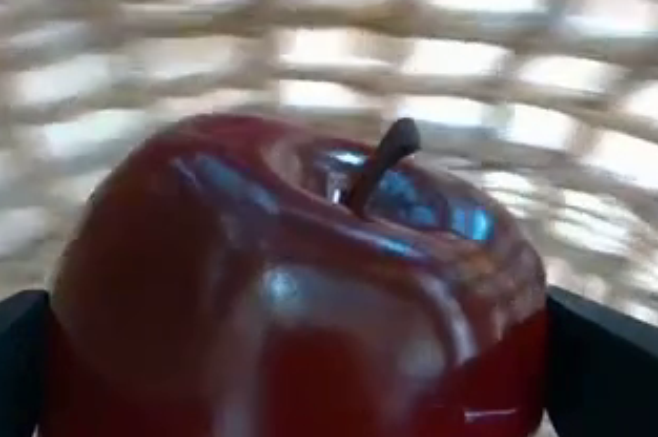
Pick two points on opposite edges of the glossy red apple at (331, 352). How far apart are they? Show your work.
Real span ≈ 6.8 cm
Endpoints: (49, 352), (545, 352)
Span in the image = 545 − 49 = 496 px
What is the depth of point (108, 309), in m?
0.087
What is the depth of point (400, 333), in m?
0.080
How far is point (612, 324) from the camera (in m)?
0.090
